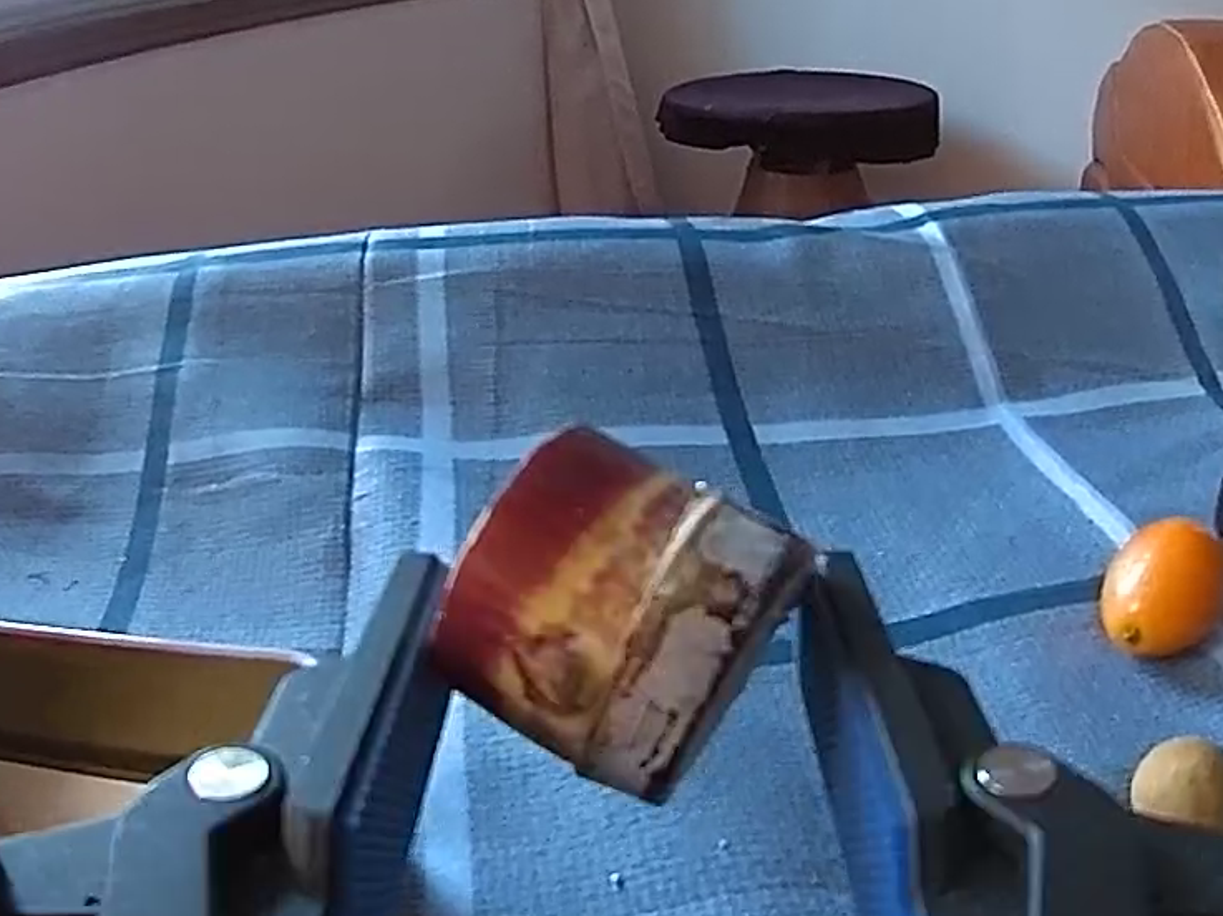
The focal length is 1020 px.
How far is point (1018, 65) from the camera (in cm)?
227.7
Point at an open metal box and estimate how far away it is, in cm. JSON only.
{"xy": [24, 657], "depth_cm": 19.7}
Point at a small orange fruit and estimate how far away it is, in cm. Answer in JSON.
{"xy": [1164, 586], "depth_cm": 22.9}
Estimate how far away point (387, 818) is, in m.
0.082
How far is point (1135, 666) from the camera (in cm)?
23.4
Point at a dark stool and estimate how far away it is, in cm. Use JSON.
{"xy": [799, 118], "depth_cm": 196.7}
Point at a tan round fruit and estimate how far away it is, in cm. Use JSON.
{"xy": [1188, 785], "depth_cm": 17.2}
